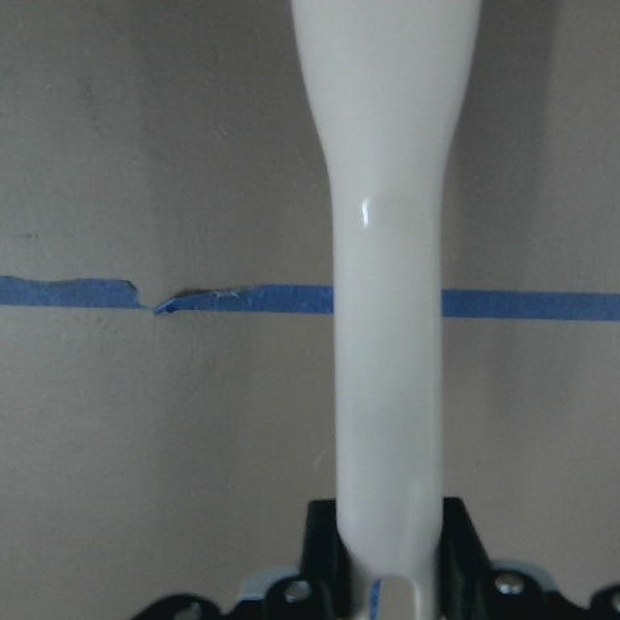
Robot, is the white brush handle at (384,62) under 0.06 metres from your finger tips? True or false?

False

